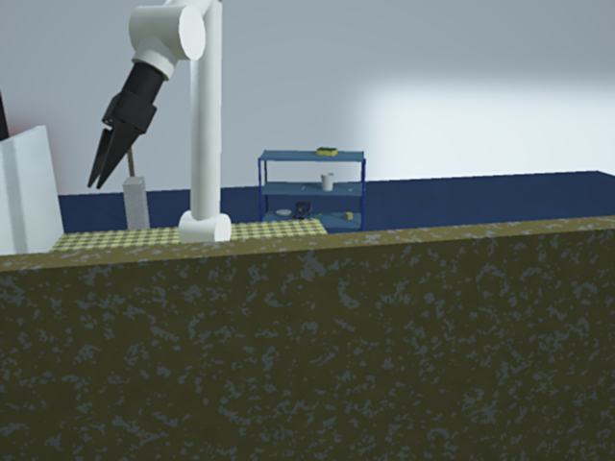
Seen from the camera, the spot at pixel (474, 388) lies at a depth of 28.9 centimeters.
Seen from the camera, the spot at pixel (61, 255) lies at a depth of 23.5 centimeters.
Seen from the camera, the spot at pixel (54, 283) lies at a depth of 22.4 centimeters.
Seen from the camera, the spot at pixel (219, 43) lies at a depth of 109.6 centimeters.
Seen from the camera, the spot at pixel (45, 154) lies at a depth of 159.1 centimeters.
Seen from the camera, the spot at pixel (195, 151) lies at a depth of 112.2 centimeters.
